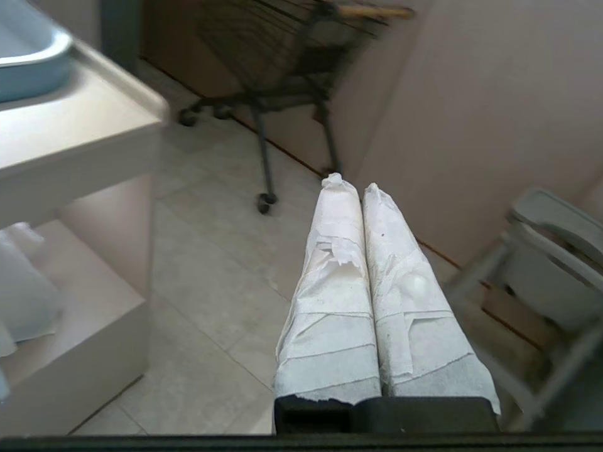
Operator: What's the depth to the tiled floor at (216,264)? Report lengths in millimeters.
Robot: 1654 mm
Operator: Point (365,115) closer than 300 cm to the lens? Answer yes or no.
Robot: yes
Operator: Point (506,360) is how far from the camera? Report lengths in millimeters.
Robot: 1653 mm
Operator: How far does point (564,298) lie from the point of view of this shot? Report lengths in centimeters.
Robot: 112.6 cm
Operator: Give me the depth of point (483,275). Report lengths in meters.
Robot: 1.225 m
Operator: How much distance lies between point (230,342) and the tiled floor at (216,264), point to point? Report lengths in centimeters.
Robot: 34.1 cm
